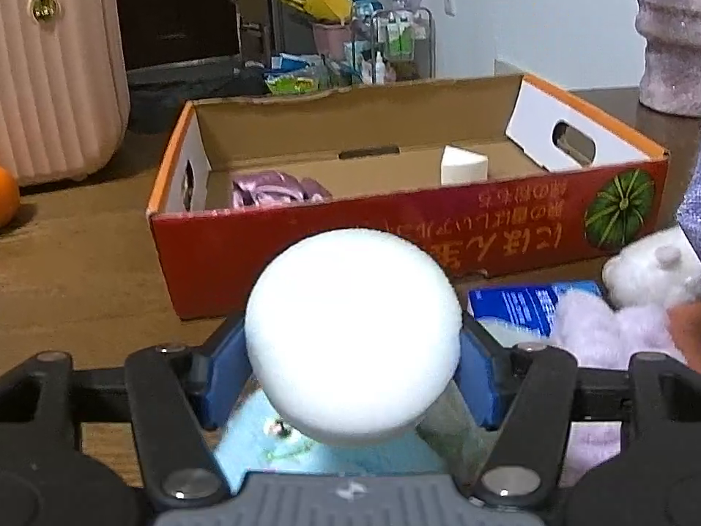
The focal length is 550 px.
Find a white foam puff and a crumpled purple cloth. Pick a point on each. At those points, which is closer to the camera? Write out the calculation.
White foam puff: at (352, 333), depth ~ 12.6 cm
Crumpled purple cloth: at (276, 188), depth ~ 31.3 cm
Depths: 12.6 < 31.3
Closer: white foam puff
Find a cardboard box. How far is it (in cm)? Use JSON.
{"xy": [409, 214], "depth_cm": 30.0}
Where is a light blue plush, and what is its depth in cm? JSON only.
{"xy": [283, 447], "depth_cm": 18.0}
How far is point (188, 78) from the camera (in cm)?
425.5
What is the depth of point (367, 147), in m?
0.53
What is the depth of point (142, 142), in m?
0.60
